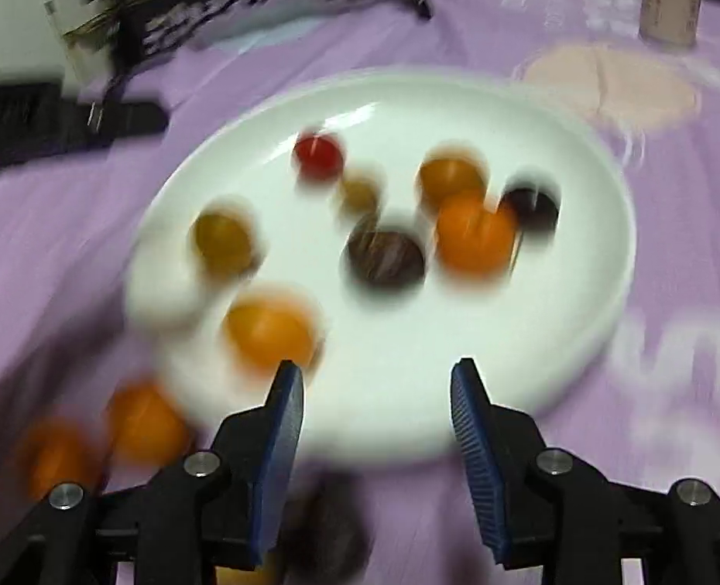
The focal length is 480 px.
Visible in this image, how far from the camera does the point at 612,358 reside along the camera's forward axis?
187 millimetres

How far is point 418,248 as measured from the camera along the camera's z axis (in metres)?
0.213

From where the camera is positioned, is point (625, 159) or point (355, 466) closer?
point (355, 466)

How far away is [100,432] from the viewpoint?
0.672 feet

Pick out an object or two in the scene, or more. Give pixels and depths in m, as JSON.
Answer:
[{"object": "red tomato", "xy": [318, 156], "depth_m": 0.268}]

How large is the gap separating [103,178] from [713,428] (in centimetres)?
44.1

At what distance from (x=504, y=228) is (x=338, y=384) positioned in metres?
0.100

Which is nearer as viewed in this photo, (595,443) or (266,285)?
(595,443)

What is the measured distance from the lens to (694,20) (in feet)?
1.072

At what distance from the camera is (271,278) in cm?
24.5

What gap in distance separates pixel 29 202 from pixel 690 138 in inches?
21.56

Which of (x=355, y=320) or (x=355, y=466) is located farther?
(x=355, y=320)

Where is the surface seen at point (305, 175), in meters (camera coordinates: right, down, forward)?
(-0.033, -0.069, 0.276)

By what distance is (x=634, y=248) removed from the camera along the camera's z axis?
181 mm

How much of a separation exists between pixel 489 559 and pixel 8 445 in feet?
0.806

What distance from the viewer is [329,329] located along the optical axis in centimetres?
22.0

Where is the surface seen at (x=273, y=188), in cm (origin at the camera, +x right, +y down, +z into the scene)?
(-5.4, -6.4, 29.0)

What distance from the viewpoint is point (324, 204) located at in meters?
0.274
